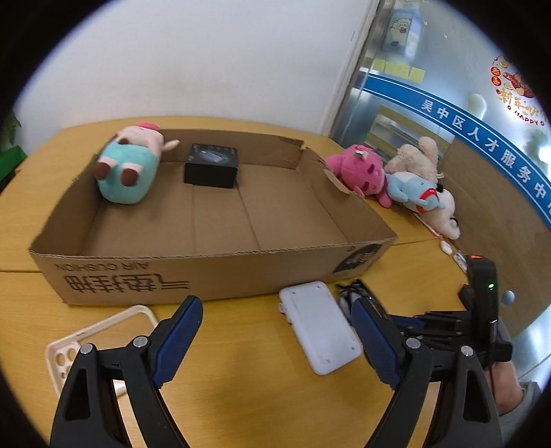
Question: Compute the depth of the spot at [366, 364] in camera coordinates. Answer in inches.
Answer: 8.2 inches

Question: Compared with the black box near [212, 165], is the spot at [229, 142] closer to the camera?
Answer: no

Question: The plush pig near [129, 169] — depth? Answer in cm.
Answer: 21.0 centimetres

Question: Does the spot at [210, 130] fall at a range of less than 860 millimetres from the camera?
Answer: yes

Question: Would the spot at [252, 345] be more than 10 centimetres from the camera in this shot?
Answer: yes

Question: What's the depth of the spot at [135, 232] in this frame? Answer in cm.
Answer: 24.6 centimetres

